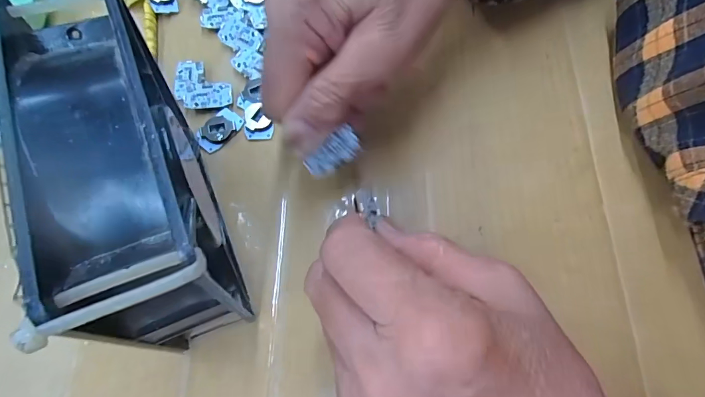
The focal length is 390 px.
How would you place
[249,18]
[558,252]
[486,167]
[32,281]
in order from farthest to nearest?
1. [249,18]
2. [486,167]
3. [558,252]
4. [32,281]

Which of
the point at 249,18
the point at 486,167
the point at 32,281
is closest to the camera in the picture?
the point at 32,281

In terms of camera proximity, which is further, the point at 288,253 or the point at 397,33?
the point at 288,253

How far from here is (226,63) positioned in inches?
10.43

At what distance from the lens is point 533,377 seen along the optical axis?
120 millimetres

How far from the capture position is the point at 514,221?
22.7 cm

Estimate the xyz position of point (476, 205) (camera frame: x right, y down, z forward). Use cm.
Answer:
(7.3, 0.4, 23.3)

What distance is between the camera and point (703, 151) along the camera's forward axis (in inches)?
7.47

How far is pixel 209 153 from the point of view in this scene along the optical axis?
0.243 m

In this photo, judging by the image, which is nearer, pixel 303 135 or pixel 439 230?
pixel 303 135

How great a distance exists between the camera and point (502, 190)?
0.772ft

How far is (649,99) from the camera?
0.214 metres

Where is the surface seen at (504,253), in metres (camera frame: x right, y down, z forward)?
(0.084, 0.031, 0.217)

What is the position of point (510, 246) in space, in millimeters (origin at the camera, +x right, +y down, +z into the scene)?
(88, 27, 219)

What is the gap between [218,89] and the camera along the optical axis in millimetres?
254

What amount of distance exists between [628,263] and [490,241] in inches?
3.26

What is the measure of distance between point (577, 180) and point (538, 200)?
0.090 ft

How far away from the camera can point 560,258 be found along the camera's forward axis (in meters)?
0.215

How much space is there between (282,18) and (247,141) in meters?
0.099

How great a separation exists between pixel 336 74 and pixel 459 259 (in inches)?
3.73

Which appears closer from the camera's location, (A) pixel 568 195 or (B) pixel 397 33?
(B) pixel 397 33

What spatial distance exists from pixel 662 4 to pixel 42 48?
30.1 centimetres

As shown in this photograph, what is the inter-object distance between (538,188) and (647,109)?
7.0 centimetres
